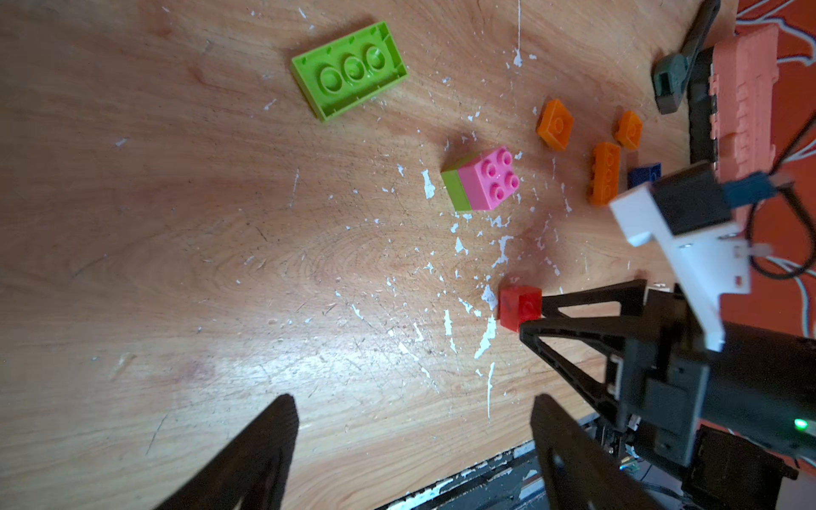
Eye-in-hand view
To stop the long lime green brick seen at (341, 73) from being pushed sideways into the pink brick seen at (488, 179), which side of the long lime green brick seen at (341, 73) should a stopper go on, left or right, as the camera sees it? Right
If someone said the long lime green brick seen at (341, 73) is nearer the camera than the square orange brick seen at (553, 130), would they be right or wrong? Right
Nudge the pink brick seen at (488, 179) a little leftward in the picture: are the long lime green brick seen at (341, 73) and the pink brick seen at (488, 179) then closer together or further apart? Closer together
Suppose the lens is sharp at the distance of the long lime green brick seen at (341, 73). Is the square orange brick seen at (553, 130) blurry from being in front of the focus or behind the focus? Behind the focus
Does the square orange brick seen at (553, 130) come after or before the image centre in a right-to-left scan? Before
